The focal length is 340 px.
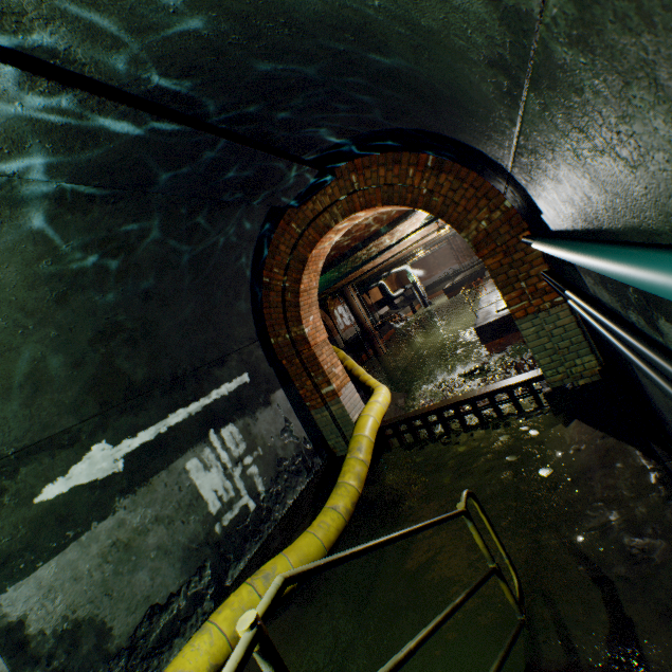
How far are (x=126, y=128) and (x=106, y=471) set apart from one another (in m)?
3.23

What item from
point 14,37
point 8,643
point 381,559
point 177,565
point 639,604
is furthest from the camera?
point 381,559

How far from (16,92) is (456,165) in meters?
4.22

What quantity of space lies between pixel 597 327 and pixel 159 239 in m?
4.12

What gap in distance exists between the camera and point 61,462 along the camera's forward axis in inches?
128

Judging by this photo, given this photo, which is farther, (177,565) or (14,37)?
(177,565)

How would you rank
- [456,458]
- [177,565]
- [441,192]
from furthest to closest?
[456,458]
[441,192]
[177,565]

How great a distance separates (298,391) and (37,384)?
12.9 feet

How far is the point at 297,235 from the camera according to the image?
5.57 metres

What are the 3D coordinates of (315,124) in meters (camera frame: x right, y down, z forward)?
(-0.20, -2.09, 3.34)

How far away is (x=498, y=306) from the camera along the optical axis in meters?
13.1

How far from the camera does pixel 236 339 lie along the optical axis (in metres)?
5.58

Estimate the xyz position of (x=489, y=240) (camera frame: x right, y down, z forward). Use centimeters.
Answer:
(206, -128, 455)

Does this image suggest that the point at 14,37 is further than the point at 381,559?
No

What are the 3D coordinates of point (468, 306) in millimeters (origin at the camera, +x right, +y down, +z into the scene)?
(14038, -3149, 35947)

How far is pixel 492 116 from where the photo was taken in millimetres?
1609

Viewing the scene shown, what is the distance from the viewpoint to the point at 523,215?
3837 mm

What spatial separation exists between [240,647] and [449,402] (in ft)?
17.3

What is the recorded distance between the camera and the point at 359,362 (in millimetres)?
25111

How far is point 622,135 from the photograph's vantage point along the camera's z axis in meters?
0.75

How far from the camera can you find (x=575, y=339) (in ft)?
14.3

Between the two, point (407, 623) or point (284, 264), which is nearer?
point (407, 623)

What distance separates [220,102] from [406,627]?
4886 millimetres
